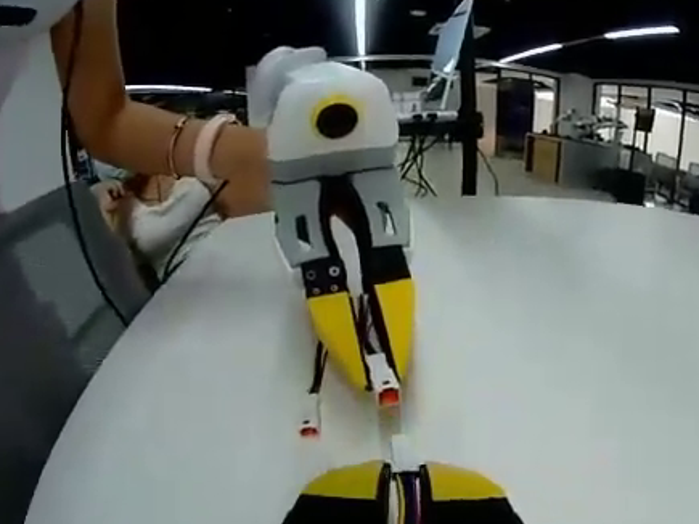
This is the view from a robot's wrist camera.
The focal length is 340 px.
1. Along the viewing direction, how far away is the red-tipped connector near (386, 394), in inches? No need to be exact. Say it as you would aloud.
six inches
2. Could you tell me how far apart the point at (410, 507) and the red-tipped connector near (386, 394) really are, in inches? No need to be exact. Say it as you would aloud.
two inches
3. i need the depth for the point at (415, 63)
Report lengths in inches. No need to be exact. Say it as you would aloud.
two hundred fourteen inches
4. Where along the depth axis is the point at (410, 507), counting from the camera, in inches? No need to be exact. Say it as you would aloud.
four inches
5. depth of the point at (584, 164)
Report lengths in inches. No need to be exact. Say it as you would aloud.
one hundred forty-eight inches
6. Is the point at (277, 188) less than 20 inches from the camera? Return a boolean.
true
7. how far is it the point at (584, 164) to the point at (200, 407)
Report lengths in inches. No need to be exact. Say it as you would aloud.
two hundred one inches
